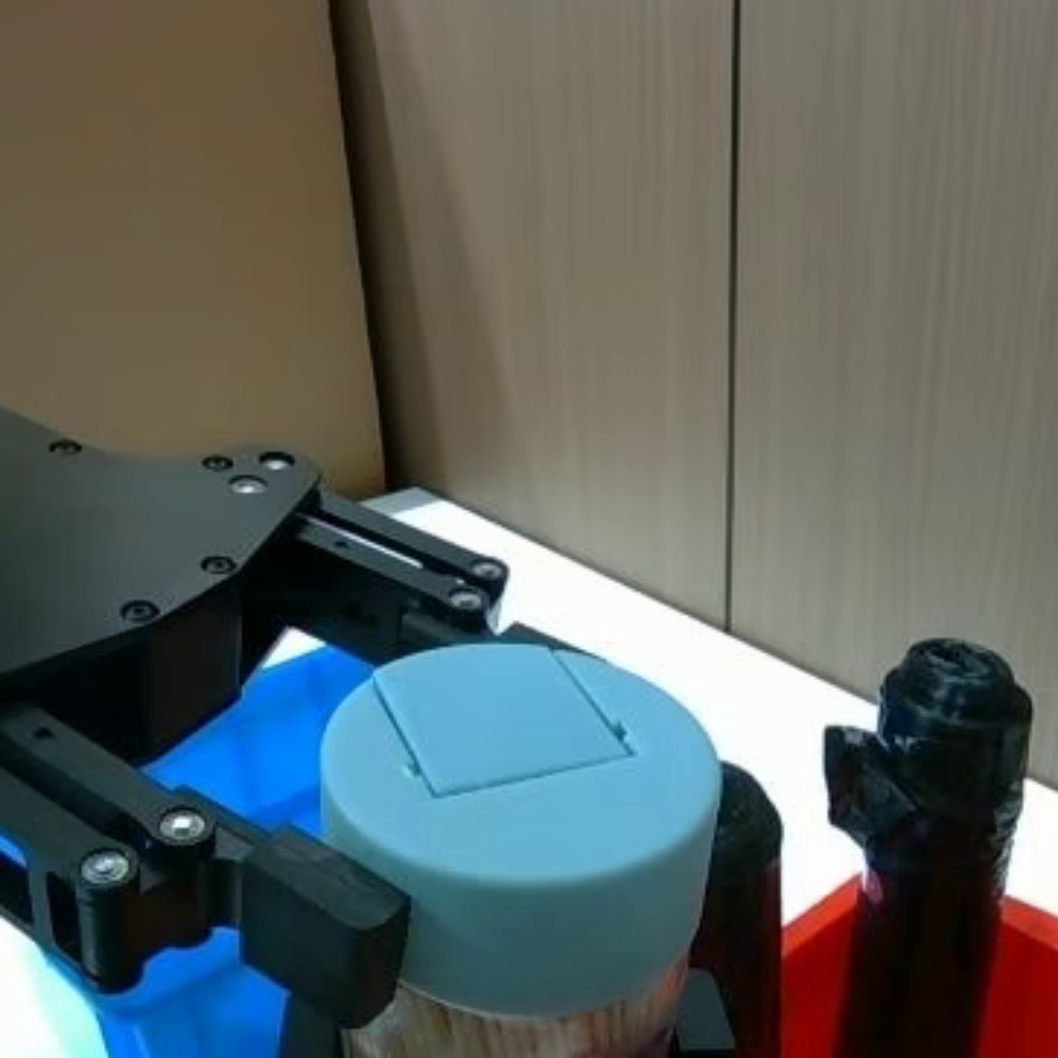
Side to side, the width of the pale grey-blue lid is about 43 millimeters.
